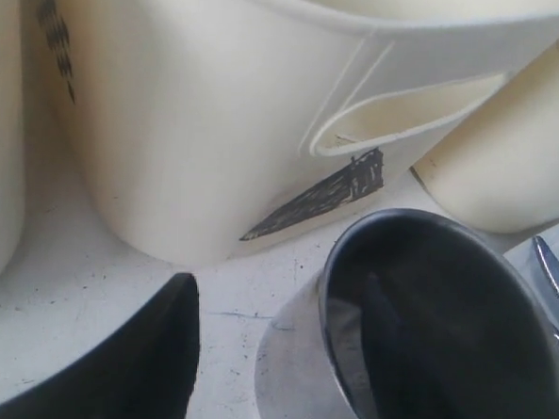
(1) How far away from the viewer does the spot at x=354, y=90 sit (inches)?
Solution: 4.2 inches.
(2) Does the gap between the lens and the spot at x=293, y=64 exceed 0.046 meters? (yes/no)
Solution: Yes.
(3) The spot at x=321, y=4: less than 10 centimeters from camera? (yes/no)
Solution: No.
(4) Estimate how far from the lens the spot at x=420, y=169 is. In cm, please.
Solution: 27.7 centimeters.
